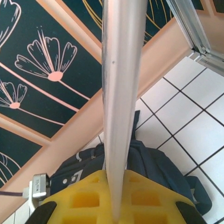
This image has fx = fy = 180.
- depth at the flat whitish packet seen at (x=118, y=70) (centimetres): 5.0
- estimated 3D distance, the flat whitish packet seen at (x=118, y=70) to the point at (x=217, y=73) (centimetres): 52.5
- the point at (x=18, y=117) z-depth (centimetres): 56.6
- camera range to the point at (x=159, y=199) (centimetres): 6.4
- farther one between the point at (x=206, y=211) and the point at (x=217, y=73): point at (x=217, y=73)
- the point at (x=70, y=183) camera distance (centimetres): 50.3
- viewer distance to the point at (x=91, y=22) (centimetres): 48.5
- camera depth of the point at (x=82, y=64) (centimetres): 53.8
